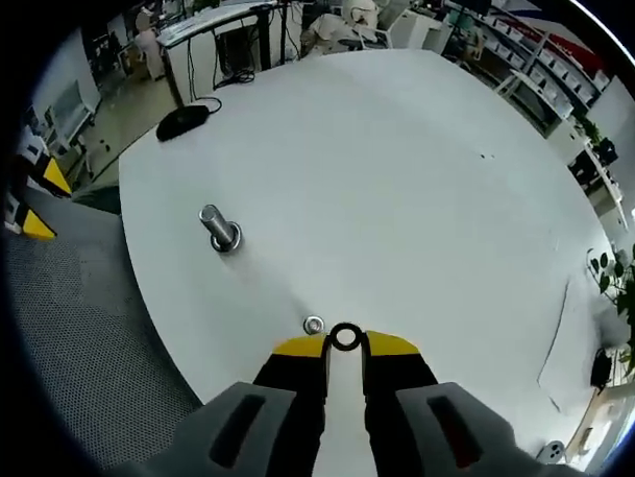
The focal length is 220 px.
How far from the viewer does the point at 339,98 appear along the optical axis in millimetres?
358

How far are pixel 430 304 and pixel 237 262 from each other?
0.220 m

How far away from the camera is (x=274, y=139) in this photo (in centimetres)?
30.5

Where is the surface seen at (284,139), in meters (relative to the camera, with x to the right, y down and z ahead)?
(-0.052, -0.148, 0.305)

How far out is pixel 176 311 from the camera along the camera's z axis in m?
0.205

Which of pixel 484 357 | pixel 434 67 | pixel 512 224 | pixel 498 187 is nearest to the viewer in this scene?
pixel 484 357

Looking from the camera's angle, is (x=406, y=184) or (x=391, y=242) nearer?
(x=391, y=242)

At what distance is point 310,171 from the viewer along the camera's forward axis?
281 mm

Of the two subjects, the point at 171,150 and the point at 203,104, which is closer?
the point at 171,150

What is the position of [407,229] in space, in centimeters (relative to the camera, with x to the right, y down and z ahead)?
(10.9, -1.1, 25.3)

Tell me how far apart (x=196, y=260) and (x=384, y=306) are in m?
0.217

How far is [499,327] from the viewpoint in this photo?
20.2 centimetres

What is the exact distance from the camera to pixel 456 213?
0.266 metres

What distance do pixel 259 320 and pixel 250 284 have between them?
0.039 meters

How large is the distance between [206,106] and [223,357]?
437 mm

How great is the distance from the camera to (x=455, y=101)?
406 mm

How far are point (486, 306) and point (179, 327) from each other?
0.374 meters

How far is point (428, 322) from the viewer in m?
0.209

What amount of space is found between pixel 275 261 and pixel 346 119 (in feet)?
0.856

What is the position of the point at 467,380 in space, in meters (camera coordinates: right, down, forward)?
(0.175, 0.173, 0.177)

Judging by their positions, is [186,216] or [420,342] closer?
[420,342]

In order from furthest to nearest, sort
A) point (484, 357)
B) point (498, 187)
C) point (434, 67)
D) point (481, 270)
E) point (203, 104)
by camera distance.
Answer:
point (434, 67)
point (203, 104)
point (498, 187)
point (481, 270)
point (484, 357)

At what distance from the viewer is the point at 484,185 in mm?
293
